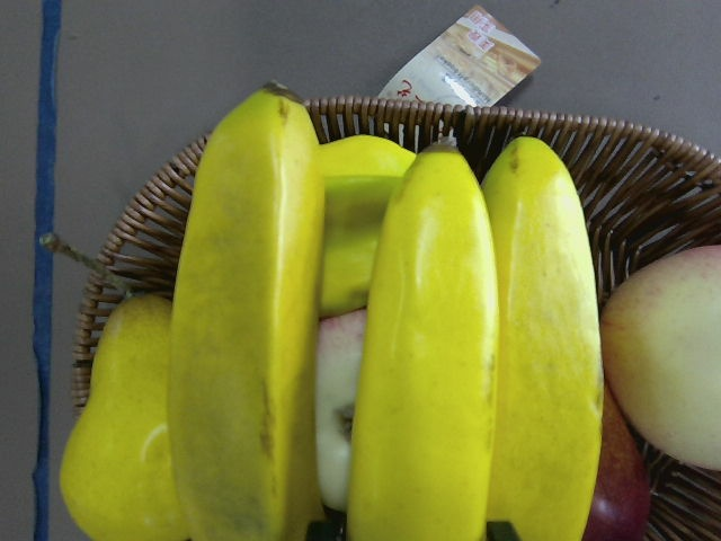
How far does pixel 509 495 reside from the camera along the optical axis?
0.508 ft

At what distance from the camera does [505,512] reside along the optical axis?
155 millimetres

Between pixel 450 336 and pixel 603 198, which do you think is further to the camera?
pixel 603 198

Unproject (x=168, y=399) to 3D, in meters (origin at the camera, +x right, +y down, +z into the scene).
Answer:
(-0.057, 0.039, 0.153)

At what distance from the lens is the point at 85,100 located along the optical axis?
256mm

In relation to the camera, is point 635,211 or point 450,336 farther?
point 635,211

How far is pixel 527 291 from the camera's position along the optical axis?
0.538ft

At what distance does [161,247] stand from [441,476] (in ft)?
0.503

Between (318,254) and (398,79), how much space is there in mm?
119

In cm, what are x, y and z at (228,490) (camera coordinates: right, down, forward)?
(-3.7, 6.2, 14.6)

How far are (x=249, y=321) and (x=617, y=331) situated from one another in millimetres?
137

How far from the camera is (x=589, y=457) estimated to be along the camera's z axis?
6.19 inches

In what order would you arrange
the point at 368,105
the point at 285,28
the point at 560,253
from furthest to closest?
1. the point at 285,28
2. the point at 368,105
3. the point at 560,253

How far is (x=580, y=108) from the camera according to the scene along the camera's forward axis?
0.245 metres

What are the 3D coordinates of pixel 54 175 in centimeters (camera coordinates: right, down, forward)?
(-15.2, -4.6, 25.8)

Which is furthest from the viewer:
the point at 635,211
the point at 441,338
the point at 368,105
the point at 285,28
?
the point at 285,28

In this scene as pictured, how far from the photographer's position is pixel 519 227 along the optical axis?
6.74 inches

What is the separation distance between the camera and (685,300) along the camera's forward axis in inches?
6.93

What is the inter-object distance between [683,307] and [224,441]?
15.4cm

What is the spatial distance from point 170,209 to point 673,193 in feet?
0.683

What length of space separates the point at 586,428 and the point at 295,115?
0.422 ft

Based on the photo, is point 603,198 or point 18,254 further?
point 18,254

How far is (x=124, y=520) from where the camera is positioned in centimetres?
17.3
